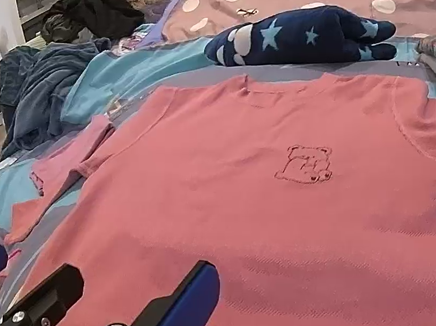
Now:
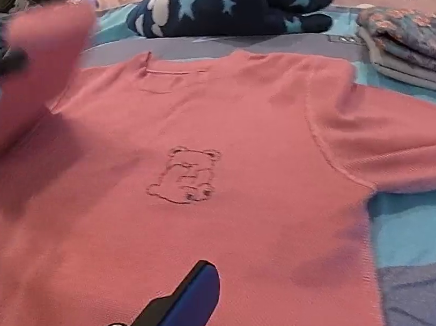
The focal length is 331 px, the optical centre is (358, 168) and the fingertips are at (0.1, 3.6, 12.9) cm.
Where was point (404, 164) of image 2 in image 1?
out of view
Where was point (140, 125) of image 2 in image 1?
[254, 130]
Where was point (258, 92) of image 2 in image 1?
[352, 104]
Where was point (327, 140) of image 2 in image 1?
[414, 137]
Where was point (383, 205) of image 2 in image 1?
out of view
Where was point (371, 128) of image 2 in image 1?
out of view
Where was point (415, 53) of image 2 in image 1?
out of view
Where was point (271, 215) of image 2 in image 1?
[380, 188]
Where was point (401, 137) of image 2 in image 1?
out of view
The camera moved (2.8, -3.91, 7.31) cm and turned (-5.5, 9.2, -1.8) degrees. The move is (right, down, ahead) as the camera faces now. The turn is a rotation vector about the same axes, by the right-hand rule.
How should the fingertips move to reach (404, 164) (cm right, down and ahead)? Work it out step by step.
In image 1: out of view, so can't triangulate
Depth: about 23.7 cm
Right of the camera = (x - centre x) * depth / focal length = (404 - 358) * 23.7 / 331 = 3.3 cm
Down from the camera = (y - centre y) * depth / focal length = (164 - 168) * 23.7 / 331 = -0.3 cm
From the fingertips = (right, down, depth) - fingertips = (3.3, -0.3, 23.7) - (0.1, 3.6, 12.9) = (3.2, -3.9, 10.8) cm
Between the fingers? no
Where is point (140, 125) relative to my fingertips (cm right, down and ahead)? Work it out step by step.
In image 1: (254, 130)
Lens distortion: too large to triangulate
Depth: about 24.2 cm
Right of the camera: about -19.1 cm
Down from the camera: about -3.8 cm
From the fingertips = (right, down, depth) - fingertips = (-19.1, -3.8, 24.2) - (0.1, 3.6, 12.9) = (-19.2, -7.4, 11.3) cm
Between the fingers? no
